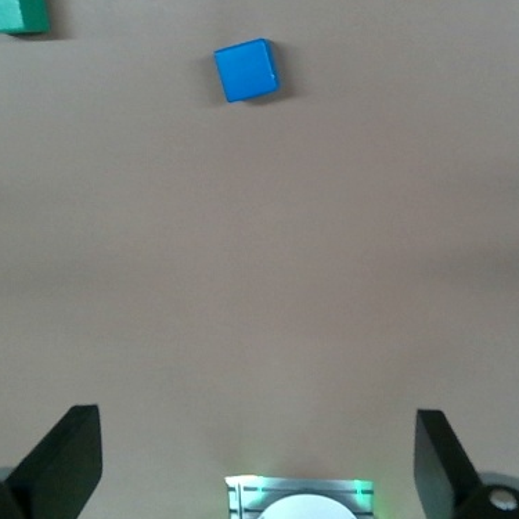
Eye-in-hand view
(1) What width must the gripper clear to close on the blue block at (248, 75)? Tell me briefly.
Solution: Probably around 0.053 metres.
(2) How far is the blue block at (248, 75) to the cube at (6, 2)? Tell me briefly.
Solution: Around 0.230 metres.
